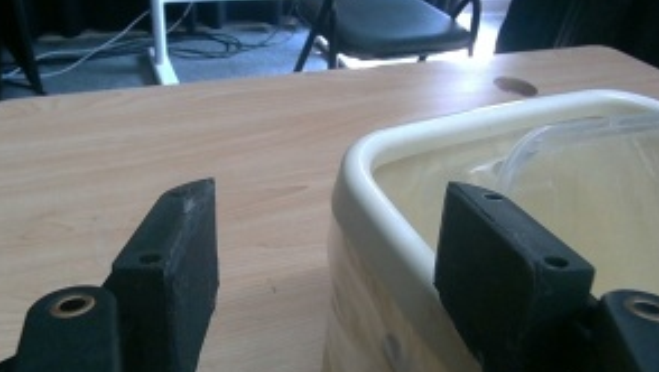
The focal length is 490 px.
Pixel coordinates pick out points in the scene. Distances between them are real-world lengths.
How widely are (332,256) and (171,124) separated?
303 millimetres

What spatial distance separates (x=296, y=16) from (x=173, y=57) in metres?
0.611

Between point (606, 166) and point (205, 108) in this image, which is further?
point (205, 108)

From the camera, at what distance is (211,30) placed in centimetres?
206.4

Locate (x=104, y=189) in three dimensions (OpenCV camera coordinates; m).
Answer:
(-0.165, 0.002, 0.342)

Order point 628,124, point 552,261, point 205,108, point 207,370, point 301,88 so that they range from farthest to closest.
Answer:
point 301,88
point 205,108
point 207,370
point 628,124
point 552,261

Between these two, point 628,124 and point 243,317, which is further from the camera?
point 243,317

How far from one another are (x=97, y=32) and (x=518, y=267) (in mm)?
2205

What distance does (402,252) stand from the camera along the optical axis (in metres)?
0.126

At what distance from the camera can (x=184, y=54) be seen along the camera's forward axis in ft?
6.241

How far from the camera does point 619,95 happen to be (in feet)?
0.704

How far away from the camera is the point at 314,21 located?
1.207 metres

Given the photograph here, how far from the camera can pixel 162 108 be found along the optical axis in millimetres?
442

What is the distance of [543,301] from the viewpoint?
0.241 feet

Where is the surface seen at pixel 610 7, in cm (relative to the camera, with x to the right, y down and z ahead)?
(82.9, -52.8, 153.9)

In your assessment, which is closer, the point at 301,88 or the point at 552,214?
the point at 552,214

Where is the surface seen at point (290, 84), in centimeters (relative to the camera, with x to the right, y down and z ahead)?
(-4.3, -10.8, 51.6)

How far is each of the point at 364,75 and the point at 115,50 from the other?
1652 millimetres

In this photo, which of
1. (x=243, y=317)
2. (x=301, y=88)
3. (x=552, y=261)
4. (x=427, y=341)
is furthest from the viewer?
(x=301, y=88)

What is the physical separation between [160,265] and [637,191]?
217mm

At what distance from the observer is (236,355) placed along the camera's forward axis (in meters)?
0.253

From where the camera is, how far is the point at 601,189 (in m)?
0.226

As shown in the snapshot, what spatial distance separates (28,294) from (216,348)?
0.115m
